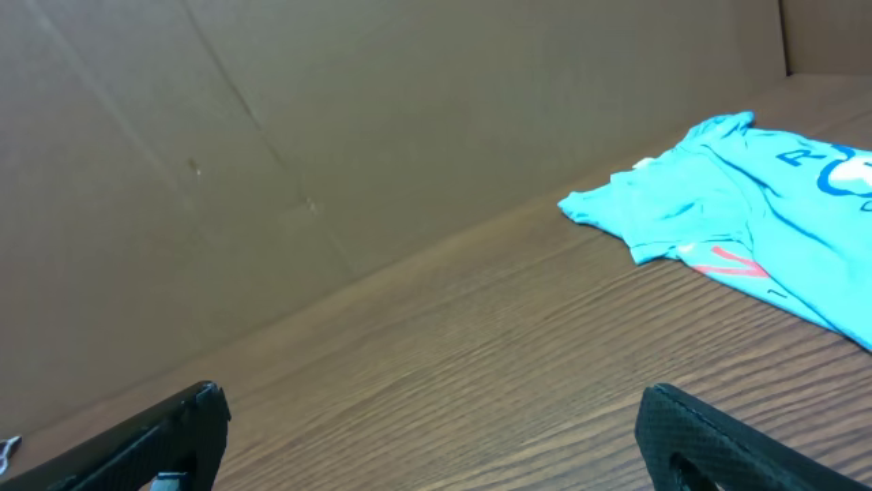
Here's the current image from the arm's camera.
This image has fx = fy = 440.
How far the fingers are from the t-shirt located at x=736, y=225? Answer in a sentence.
The gap between the jaw tips and the t-shirt located at x=736, y=225 is about 15.6 inches.
